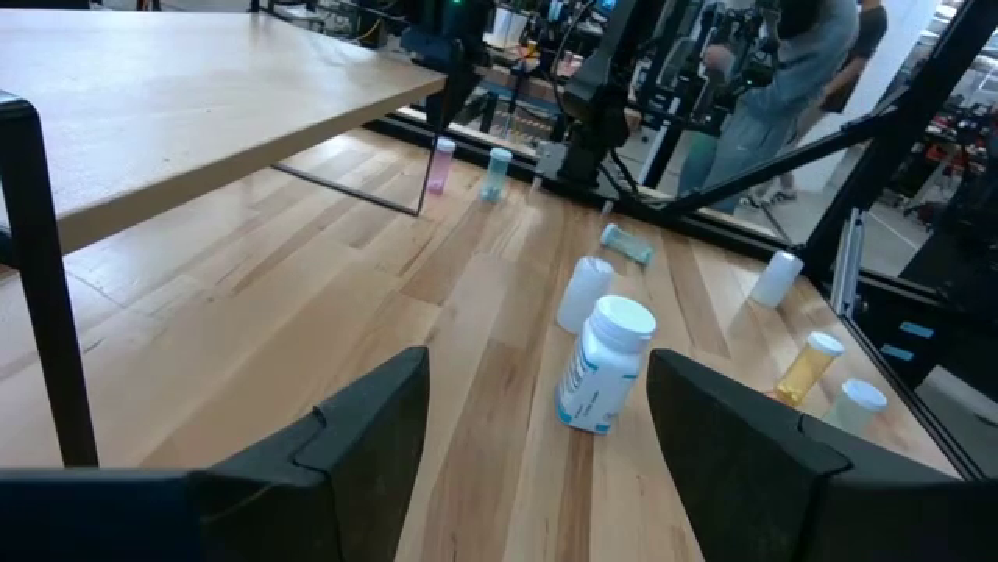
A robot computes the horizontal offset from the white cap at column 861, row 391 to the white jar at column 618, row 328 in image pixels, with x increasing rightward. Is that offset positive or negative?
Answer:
negative
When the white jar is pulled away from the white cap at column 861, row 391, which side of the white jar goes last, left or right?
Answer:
right
